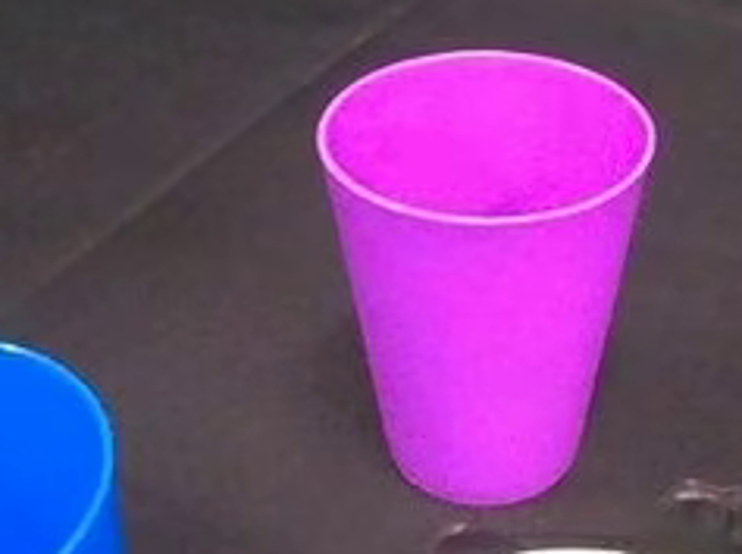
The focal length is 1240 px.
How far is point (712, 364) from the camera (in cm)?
31.3
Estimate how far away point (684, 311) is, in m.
0.328
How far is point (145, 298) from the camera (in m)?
0.326
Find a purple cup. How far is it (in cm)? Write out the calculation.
Pixel: (483, 167)
Edges: (403, 469), (508, 54)
Size in the image = √((508 - 403)² + (469 - 54)²) = 428 px
Real size ≈ 9.1 cm
Distance from the camera = focal length × real size / size in the image = 1240 × 9.1 / 428 = 26.4 cm
